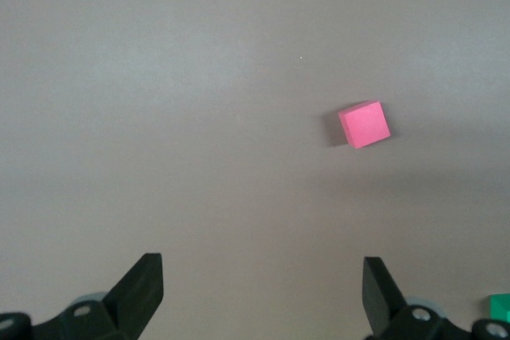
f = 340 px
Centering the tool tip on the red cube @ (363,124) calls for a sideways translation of 13 centimetres to the right.
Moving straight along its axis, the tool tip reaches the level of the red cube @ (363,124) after 38 centimetres.
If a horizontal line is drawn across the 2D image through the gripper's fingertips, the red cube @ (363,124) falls above it.
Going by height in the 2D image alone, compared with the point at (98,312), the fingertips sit higher.
